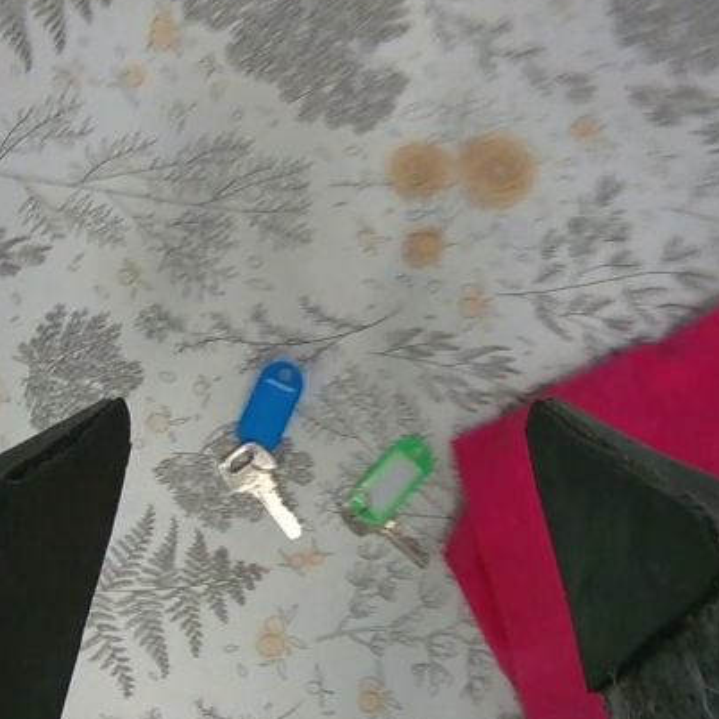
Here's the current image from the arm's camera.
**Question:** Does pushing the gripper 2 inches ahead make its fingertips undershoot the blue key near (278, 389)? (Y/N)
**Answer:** Y

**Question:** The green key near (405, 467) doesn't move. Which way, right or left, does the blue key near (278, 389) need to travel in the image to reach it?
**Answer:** right

